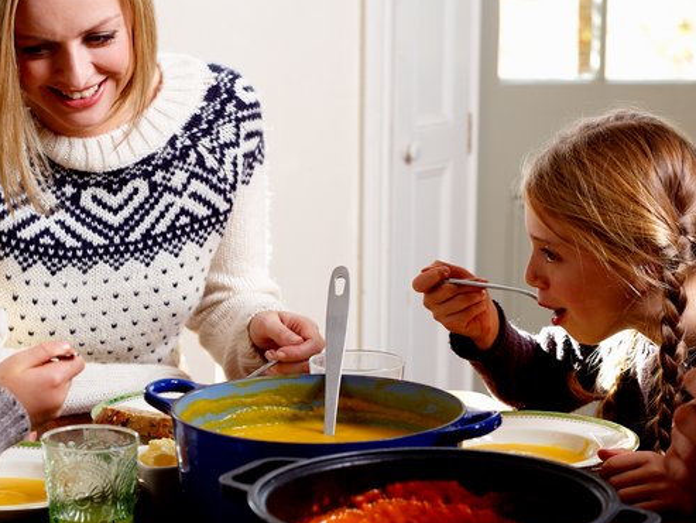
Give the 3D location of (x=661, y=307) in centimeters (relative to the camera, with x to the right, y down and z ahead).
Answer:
(41, 6, 195)

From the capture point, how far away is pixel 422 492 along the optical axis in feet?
3.81

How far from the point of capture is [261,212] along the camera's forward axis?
94.3 inches

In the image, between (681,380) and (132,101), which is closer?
(681,380)

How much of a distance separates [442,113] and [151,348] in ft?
5.30

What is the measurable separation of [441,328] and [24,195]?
1.81 m

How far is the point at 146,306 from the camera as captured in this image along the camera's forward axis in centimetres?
227

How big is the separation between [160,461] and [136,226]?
0.87 m

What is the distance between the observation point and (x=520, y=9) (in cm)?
399

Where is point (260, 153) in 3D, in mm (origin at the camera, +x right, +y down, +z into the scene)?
(-139, -171, 2371)

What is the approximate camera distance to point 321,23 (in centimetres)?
351

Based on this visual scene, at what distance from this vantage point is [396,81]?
360 centimetres

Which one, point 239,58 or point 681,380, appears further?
point 239,58

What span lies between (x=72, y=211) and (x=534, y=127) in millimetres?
2024

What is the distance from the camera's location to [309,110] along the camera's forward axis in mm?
3540

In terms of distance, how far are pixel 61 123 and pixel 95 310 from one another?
0.93 feet

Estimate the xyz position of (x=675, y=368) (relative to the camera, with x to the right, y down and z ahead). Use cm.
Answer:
(41, 13, 186)

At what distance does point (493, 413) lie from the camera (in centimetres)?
129

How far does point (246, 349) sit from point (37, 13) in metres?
0.57

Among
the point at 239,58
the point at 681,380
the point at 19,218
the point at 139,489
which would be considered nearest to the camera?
the point at 139,489

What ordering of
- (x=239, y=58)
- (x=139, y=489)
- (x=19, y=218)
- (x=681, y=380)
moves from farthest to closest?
(x=239, y=58)
(x=19, y=218)
(x=681, y=380)
(x=139, y=489)

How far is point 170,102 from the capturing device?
228 cm

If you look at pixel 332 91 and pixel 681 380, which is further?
pixel 332 91
